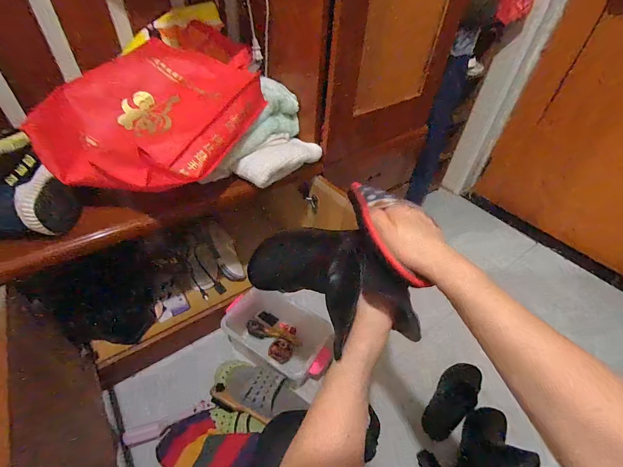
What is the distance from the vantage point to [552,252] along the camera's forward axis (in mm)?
1342

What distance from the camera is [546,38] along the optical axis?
1158 mm

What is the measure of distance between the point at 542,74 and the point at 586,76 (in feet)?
0.493

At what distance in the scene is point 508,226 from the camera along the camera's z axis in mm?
1456

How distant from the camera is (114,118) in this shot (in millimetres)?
617

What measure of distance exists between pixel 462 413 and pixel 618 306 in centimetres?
89.1

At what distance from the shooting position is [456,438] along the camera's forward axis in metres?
0.789

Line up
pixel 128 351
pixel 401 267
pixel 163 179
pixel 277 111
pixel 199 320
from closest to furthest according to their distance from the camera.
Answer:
pixel 401 267
pixel 163 179
pixel 277 111
pixel 128 351
pixel 199 320

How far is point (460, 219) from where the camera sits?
63.22 inches

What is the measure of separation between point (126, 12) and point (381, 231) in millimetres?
807

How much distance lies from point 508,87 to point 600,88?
298 mm

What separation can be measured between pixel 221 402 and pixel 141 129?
2.146 feet

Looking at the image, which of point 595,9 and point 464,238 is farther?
point 464,238

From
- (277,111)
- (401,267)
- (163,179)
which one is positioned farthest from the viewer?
(277,111)

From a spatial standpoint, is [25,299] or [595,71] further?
[595,71]

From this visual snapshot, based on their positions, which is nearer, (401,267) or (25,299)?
(401,267)

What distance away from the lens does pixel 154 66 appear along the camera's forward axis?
657 mm

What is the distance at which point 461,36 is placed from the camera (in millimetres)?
1052

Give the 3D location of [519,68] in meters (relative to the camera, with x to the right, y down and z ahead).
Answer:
(0.844, -0.669, 1.239)

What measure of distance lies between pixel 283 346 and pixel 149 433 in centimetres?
40.6

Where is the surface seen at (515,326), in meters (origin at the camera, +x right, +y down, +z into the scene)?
(0.181, 0.083, 0.272)

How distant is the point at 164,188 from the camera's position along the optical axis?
1.827 feet

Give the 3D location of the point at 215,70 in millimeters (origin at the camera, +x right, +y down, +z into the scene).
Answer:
(-218, -369, 693)
